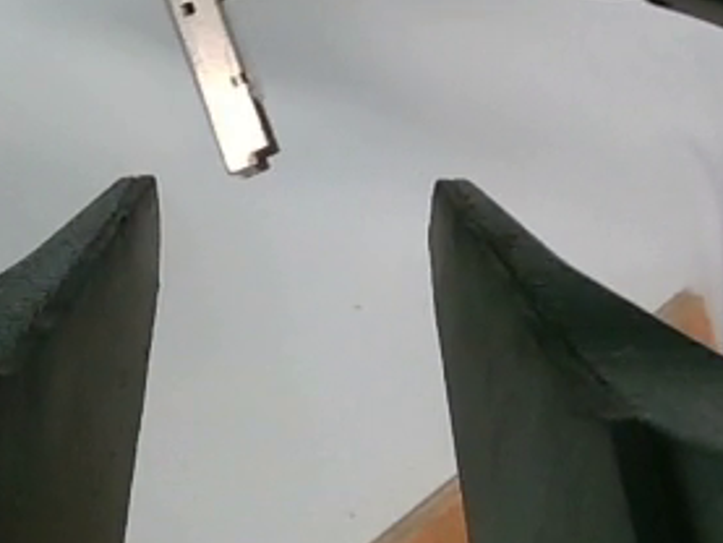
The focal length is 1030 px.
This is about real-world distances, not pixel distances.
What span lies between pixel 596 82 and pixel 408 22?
102 millimetres

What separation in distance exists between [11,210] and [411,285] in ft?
0.533

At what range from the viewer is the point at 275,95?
374 mm

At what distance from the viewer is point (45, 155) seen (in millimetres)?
335

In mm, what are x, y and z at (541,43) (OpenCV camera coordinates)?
(77, -98, 435)

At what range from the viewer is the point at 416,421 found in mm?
429

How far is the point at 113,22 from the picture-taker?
1.111 feet

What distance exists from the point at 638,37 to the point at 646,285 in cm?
11.4

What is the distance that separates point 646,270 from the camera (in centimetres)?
48.6

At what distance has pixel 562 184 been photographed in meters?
0.452

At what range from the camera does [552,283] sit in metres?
0.116

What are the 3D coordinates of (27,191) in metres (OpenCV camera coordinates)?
(-0.112, -0.027, 0.334)

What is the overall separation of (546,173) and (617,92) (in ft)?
0.175

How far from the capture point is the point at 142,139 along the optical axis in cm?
35.1

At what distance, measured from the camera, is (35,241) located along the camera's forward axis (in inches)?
13.31

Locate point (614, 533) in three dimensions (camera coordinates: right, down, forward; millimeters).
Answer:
(18, 19, 78)

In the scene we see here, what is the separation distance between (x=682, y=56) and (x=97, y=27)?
0.279 meters

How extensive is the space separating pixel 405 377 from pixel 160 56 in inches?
6.46
